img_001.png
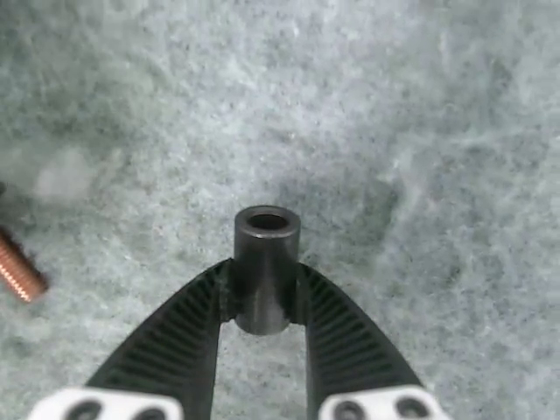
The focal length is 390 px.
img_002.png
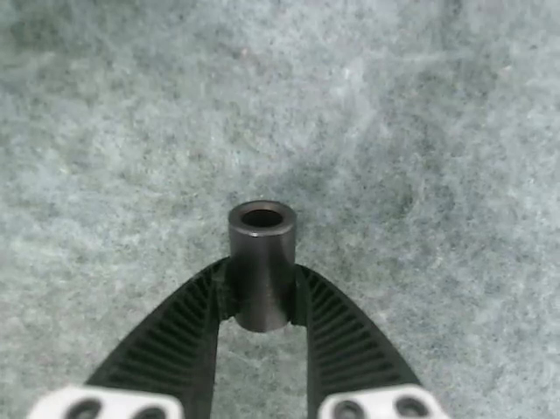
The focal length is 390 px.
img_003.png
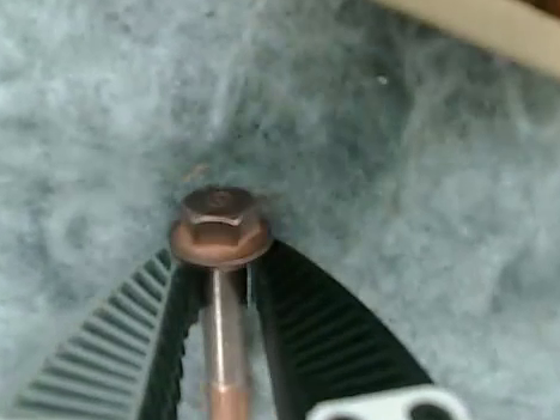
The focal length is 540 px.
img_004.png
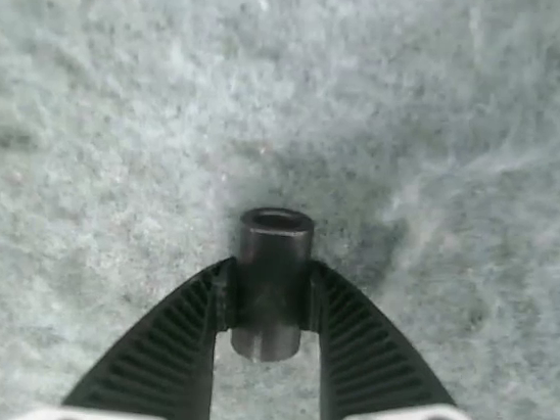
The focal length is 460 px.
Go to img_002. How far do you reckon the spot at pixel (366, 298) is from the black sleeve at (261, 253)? 5.7 cm
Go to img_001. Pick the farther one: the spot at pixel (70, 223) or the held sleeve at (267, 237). the spot at pixel (70, 223)
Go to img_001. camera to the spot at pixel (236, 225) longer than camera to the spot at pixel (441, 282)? no
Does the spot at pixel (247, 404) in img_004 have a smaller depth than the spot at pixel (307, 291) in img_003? no
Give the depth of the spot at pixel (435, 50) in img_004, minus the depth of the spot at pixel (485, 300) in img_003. -2.6 cm
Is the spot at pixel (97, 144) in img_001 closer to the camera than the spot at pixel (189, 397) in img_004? no
